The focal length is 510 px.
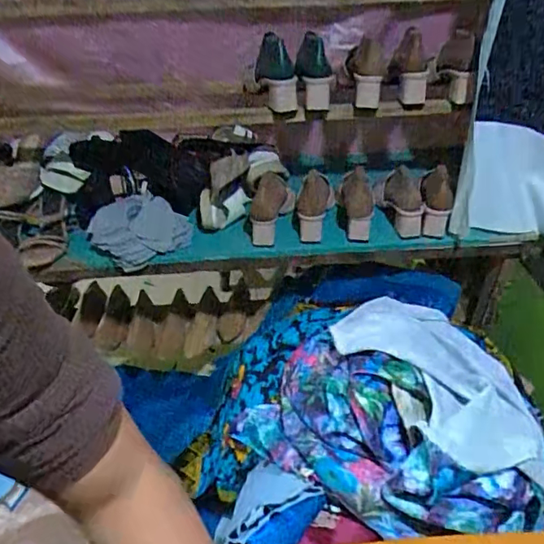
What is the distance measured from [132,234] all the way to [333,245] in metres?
0.420

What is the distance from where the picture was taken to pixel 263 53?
3.459 ft

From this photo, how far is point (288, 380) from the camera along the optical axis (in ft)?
2.712

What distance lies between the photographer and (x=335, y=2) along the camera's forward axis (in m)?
1.105

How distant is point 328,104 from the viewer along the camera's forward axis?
1059 millimetres

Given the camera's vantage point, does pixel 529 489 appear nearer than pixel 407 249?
Yes

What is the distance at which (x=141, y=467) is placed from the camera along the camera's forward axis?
346mm

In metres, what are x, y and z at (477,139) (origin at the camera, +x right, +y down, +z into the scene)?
(0.413, -0.266, 1.019)

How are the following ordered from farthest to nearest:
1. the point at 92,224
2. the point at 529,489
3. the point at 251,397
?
the point at 92,224
the point at 251,397
the point at 529,489

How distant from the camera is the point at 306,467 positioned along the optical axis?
68.0 centimetres

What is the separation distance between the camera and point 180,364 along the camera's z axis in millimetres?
1555

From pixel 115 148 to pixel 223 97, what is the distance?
28.1 centimetres

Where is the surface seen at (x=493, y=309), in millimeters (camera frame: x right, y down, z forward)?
(519, 88, 1182)

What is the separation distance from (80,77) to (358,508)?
1040mm

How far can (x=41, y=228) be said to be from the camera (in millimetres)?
1112

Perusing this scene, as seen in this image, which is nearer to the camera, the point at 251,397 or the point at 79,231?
the point at 251,397

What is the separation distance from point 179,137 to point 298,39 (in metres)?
0.326

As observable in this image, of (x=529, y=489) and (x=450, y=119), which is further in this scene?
(x=450, y=119)

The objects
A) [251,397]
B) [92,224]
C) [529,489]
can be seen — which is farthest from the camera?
[92,224]

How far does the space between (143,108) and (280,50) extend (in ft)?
1.052

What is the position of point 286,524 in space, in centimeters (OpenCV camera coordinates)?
(1.9, 33.1, 66.3)

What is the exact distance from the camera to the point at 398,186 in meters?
1.029

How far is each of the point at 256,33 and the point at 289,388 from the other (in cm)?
71.7
